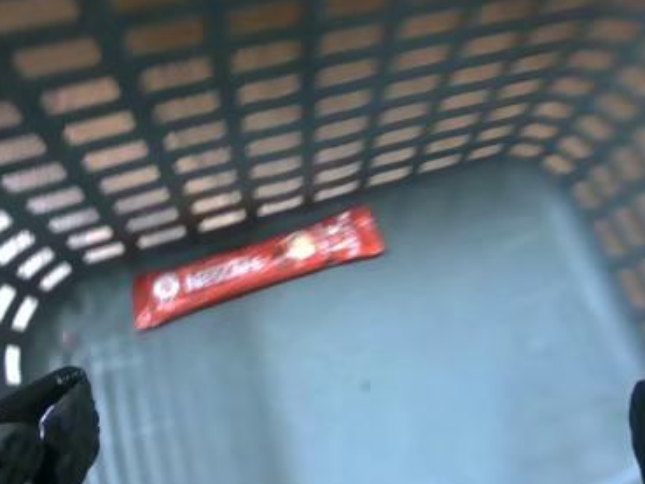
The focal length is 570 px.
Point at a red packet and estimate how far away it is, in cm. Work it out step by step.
Location: (341, 240)
Edge pixels: (134, 305), (375, 228)
Apparent span = √((375 − 134)² + (305 − 228)²) = 253 px
True span ≈ 15.4 cm
Depth = focal length × true span / apparent span = 570 × 15.4 / 253 = 34.7 cm
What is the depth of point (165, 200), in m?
0.297
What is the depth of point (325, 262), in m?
0.356
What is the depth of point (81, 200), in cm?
26.9
